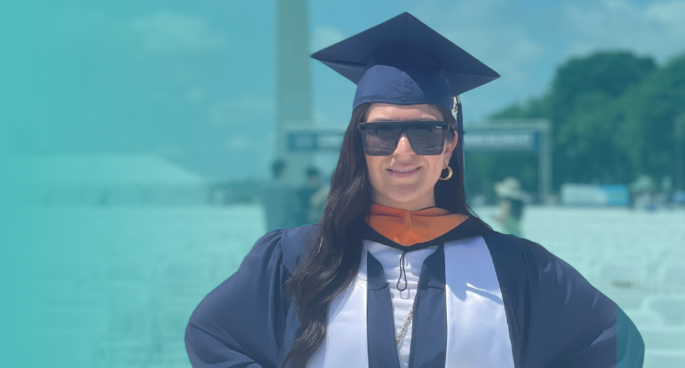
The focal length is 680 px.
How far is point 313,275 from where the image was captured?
140 centimetres

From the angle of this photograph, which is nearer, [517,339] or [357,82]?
[517,339]

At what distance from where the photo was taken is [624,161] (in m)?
40.8

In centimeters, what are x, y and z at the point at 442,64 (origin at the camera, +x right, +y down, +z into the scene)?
(24, -28, 162)

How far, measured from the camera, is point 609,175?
41.8 meters

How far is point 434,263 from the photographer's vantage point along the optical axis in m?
1.44

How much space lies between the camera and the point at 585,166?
1663 inches

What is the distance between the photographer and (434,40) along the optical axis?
62.3 inches

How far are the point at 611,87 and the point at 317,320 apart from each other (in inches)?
1862

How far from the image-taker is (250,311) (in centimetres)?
141

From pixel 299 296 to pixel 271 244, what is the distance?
0.51ft

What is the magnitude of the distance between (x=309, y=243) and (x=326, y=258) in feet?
0.22

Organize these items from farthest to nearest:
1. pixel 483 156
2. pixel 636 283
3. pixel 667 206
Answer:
pixel 483 156
pixel 667 206
pixel 636 283

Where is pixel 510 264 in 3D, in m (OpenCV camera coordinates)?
(0.35, 0.17, 1.44)

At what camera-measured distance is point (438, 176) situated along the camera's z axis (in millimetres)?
1507

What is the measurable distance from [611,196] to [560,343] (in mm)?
39736

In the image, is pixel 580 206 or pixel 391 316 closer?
pixel 391 316

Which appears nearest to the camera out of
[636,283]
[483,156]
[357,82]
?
[357,82]

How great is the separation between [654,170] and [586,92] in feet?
27.5

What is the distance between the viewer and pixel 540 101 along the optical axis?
5044cm

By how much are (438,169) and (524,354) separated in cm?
42

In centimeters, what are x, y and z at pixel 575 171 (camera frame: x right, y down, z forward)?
(1448, -75, 4259)

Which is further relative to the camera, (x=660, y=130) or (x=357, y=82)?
(x=660, y=130)
